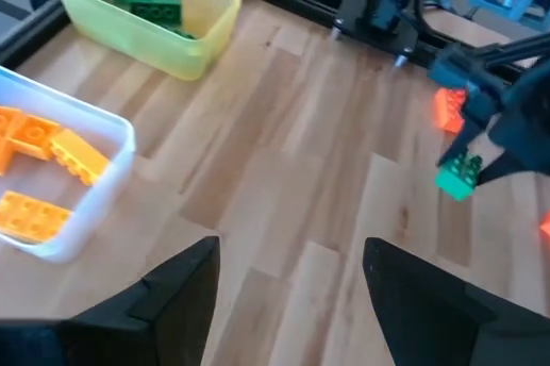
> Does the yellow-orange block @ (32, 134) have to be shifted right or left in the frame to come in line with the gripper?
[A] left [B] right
B
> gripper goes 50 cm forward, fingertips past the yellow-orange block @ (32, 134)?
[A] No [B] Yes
B
